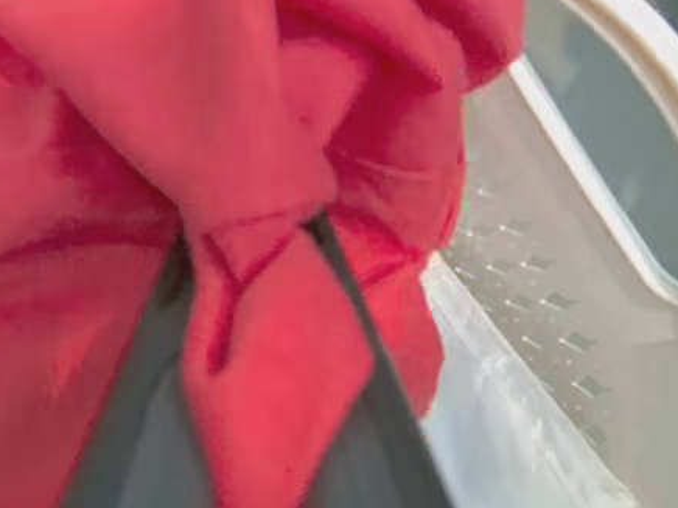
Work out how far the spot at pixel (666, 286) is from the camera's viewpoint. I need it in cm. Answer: ~19.8 cm
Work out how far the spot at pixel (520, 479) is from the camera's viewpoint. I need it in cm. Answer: ~23.3 cm
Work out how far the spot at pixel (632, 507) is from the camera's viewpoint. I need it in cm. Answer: ~22.1 cm
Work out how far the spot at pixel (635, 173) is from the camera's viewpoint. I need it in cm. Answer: ~38.2 cm
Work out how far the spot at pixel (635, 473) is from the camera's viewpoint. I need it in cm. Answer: ~22.1 cm
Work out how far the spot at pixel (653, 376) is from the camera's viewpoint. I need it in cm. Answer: ~21.1 cm
